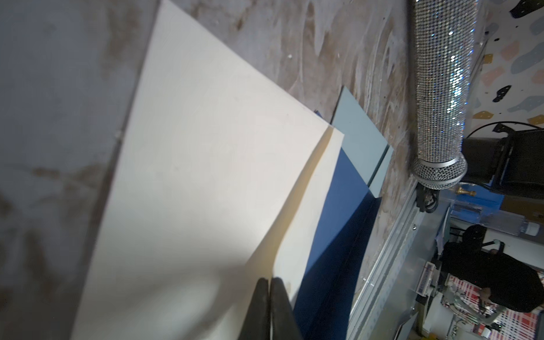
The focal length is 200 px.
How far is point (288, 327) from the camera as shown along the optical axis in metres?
0.061

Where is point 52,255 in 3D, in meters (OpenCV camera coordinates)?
(-0.060, 0.022, 0.053)

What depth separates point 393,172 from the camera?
0.217m

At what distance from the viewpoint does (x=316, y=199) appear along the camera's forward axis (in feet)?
0.419

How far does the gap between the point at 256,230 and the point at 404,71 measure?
0.190 metres

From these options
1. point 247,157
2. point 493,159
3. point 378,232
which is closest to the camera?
point 247,157

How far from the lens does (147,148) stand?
6.3 cm

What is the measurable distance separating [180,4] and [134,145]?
0.140 feet

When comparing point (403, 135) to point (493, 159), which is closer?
point (403, 135)

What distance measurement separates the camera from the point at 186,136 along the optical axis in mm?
69

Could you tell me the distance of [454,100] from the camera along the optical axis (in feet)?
0.598

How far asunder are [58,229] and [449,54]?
9.90 inches

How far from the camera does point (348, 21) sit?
0.382 feet

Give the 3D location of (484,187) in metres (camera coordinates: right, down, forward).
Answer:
(0.332, 0.026, 0.306)

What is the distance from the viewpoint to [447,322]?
75.1 centimetres

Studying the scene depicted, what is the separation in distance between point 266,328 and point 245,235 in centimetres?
3.9

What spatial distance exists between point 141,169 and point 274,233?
0.071 m

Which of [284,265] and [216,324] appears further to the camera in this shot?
[284,265]

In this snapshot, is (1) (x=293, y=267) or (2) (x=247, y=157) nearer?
(2) (x=247, y=157)

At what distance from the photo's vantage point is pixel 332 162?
13.2cm

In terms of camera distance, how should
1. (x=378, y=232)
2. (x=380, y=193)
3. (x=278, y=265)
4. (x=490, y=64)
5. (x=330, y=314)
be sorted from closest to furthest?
(x=278, y=265) → (x=330, y=314) → (x=380, y=193) → (x=378, y=232) → (x=490, y=64)

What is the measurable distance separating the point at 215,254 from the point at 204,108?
0.190 ft

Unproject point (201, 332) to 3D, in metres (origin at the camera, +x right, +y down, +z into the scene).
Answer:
(-0.033, 0.071, 0.089)
